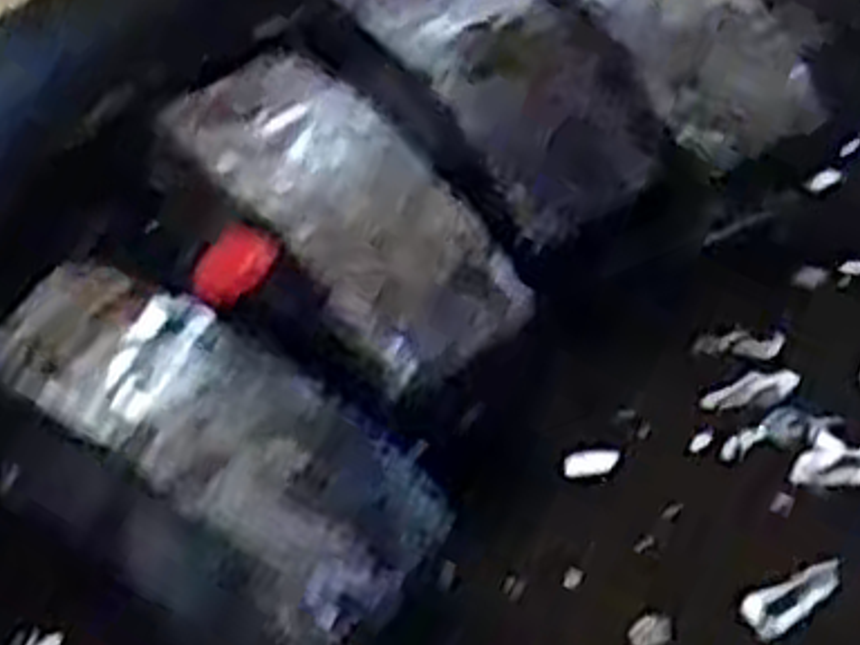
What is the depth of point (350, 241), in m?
0.549
